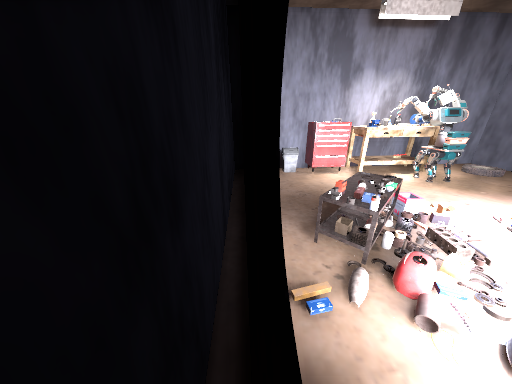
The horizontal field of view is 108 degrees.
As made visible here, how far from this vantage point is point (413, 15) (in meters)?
2.968

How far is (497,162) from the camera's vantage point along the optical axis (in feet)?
13.072

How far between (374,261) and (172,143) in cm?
161.3

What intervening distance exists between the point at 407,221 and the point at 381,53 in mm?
3463

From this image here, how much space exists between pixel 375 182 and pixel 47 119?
2.192 m

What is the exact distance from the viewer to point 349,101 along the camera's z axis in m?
3.774

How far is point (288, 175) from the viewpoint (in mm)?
3664

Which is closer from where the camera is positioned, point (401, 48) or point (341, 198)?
point (341, 198)

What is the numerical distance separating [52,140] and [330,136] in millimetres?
3824

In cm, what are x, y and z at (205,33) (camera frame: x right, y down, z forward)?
(-29.4, -92.4, 108.8)

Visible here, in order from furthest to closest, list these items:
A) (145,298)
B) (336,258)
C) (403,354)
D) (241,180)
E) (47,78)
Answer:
(241,180) > (336,258) > (403,354) > (145,298) > (47,78)

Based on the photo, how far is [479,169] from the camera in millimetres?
3506

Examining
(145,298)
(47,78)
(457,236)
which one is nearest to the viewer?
(47,78)

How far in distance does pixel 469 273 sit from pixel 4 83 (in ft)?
7.257

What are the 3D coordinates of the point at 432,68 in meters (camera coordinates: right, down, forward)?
(3.458, -2.420, 3.658)

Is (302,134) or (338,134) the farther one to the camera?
(302,134)

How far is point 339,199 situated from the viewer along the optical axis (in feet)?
4.939

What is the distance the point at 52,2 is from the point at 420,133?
4773 mm

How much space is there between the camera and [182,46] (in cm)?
64.2

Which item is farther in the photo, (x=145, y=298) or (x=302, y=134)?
(x=302, y=134)

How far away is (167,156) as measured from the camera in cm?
48.4

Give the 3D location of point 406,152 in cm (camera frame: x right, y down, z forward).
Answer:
(337.3, -88.5, 418.5)

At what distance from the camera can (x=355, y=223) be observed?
174.0cm
